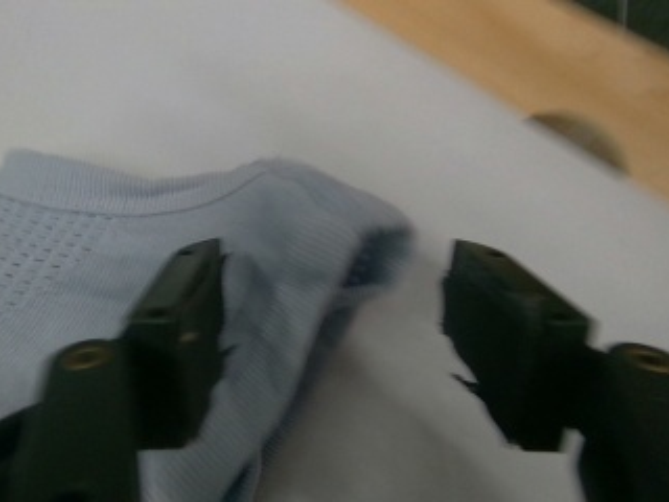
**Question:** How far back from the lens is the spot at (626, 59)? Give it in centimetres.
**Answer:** 22.9

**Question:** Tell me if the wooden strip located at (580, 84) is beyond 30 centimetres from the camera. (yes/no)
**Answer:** no

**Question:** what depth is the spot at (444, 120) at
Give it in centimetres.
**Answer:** 17.9

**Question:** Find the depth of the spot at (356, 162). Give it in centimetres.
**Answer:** 16.6

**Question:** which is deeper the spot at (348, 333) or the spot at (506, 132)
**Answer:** spot at (506, 132)

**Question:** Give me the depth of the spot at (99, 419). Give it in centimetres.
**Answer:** 4.9

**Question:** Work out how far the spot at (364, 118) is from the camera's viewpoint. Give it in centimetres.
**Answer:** 17.4

